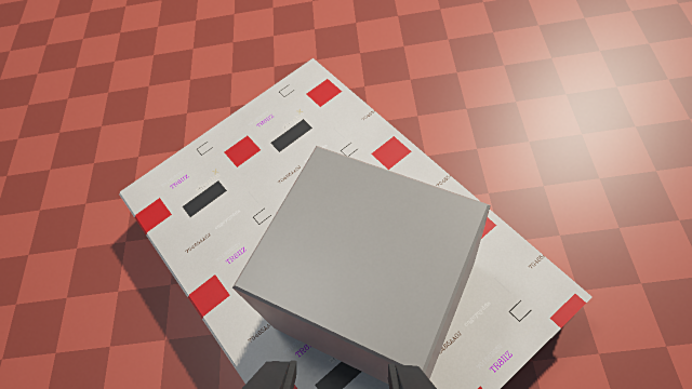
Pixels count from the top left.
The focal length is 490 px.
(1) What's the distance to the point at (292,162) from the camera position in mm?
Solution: 241
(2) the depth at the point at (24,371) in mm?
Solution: 233
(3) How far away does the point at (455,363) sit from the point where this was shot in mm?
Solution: 187
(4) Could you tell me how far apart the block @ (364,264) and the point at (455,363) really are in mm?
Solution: 65
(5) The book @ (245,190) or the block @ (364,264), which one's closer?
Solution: block
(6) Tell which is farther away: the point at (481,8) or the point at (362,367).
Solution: point at (481,8)
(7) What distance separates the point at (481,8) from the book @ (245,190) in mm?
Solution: 192
